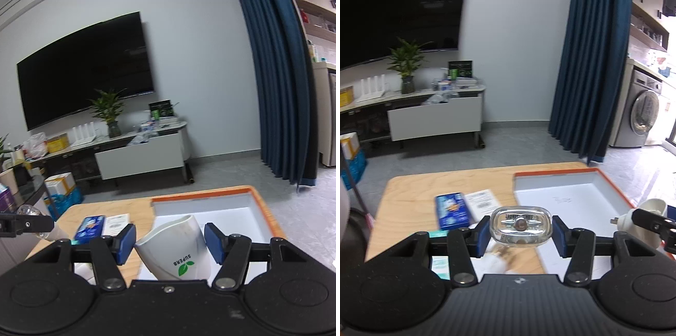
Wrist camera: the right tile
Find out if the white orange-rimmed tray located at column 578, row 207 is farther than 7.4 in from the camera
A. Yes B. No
A

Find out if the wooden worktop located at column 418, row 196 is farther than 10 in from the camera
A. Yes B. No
A

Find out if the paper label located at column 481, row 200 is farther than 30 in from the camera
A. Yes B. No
B

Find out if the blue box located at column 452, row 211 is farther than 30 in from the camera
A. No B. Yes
A

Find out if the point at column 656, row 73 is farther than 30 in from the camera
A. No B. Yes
B

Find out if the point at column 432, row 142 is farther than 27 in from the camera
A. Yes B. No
A

